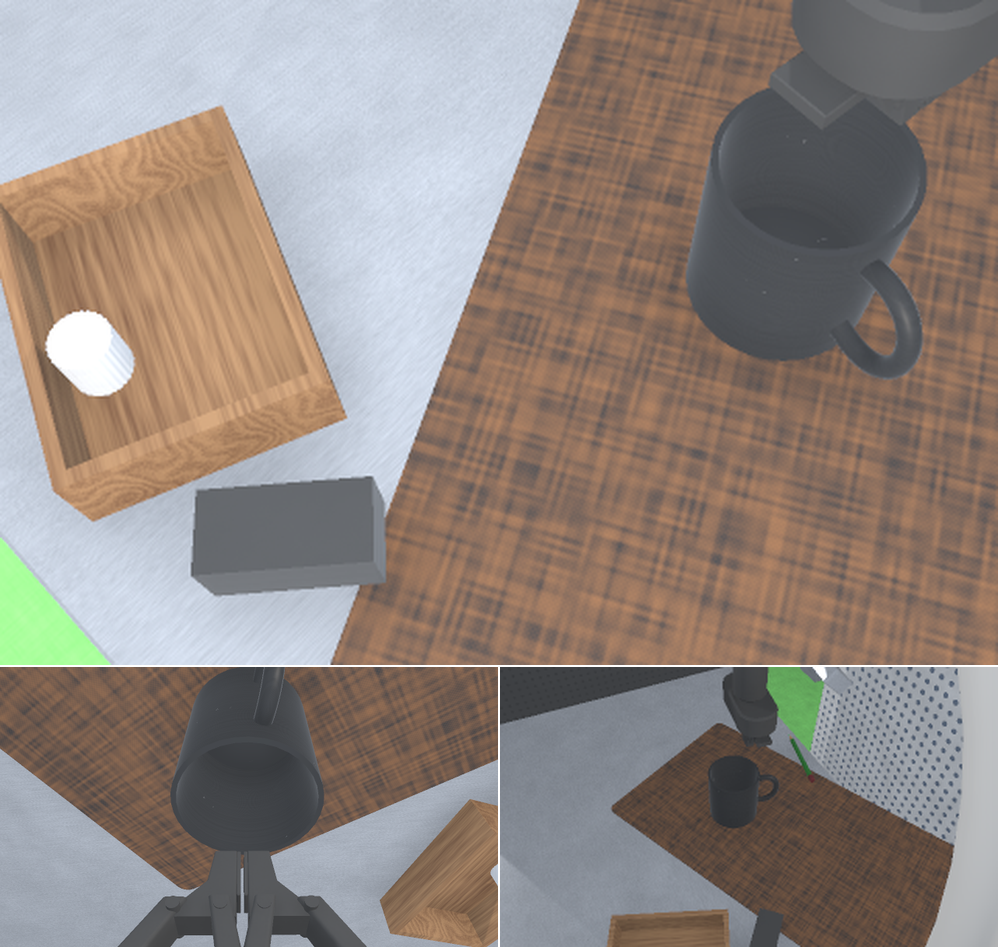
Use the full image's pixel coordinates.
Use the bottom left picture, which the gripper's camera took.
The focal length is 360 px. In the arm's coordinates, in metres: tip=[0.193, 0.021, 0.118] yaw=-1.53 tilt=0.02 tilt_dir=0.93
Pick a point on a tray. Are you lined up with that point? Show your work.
Tray: at (465, 896)
Where the gripper would land: (245, 696)
Error right in the image: about 0.251 m
Error up in the image: about -0.232 m
Image right, in the arm's axes = (cos(yaw), sin(yaw)) = (cos(-1.53), sin(-1.53)) = (0.041, -0.999)
Image up, in the arm's axes = (-sin(yaw), cos(yaw)) = (0.999, 0.041)
Move = error right * image right + error up * image up = 0.251 * (0.041, -0.999) + (-0.232) * (0.999, 0.041) = (-0.221, -0.260) m
Goal = tip + move = (0.193, 0.021) + (-0.221, -0.260) = (-0.028, -0.239) m
Distance to move = sqrt((-0.221)^2 + (-0.260)^2) = 0.341 m
Lined up (within 0.02 m)? 0.341 >= 0.02, so no
